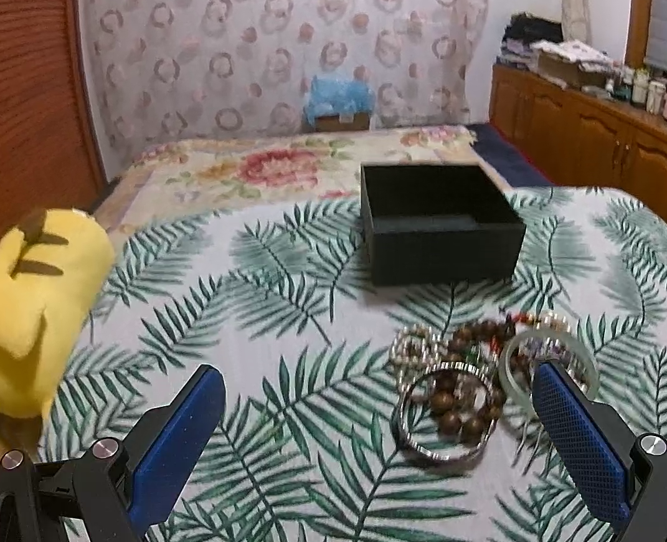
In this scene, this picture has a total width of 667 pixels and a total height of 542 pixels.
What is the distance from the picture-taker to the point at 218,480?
19.3 centimetres

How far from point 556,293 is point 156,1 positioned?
2247 millimetres

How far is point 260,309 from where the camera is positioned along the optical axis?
12.03 inches

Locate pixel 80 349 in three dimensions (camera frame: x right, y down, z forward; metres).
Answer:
(-0.218, 0.068, 0.271)

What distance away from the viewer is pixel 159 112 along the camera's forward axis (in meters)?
1.918

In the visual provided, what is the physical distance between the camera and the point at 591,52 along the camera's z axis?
53.89 inches

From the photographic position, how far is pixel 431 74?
1985mm

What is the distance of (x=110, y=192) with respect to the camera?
1.105 metres

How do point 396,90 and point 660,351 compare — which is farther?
point 396,90

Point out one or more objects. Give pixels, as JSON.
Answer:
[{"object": "empty black box", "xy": [439, 224]}, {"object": "yellow plush", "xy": [28, 308]}]

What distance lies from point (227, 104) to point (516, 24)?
1766 millimetres

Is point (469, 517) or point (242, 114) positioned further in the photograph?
point (242, 114)

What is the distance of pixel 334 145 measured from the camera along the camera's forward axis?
1368mm

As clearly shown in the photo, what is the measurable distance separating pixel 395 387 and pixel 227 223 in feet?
0.866

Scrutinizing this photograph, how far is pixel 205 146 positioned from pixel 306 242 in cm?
119.6

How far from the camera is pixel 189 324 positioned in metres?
0.294

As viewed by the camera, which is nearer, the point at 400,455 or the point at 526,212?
the point at 400,455

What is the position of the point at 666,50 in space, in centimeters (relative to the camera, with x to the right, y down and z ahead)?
(159.7, -108.8, 109.2)
